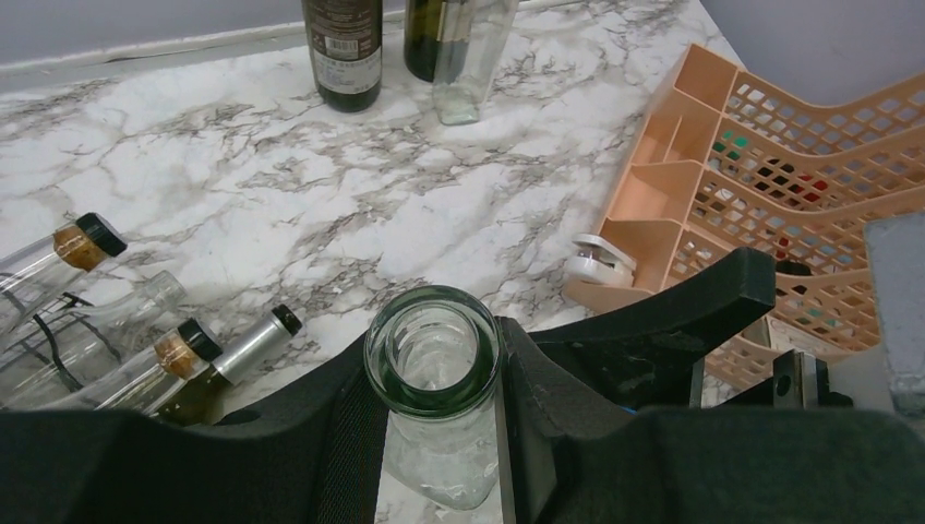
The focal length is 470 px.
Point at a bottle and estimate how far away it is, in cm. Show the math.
Location: (432, 348)
Edges: (379, 396), (492, 399)
Size in the image = √((492 − 379)² + (399 − 396)²) = 113 px
Actual size ≈ 2.9 cm
Distance = focal length × actual size ÷ size in the image = 470 × 2.9 ÷ 113 = 12.1 cm
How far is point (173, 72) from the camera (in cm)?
51.4
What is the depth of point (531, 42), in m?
0.623
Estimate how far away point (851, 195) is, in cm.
51.1
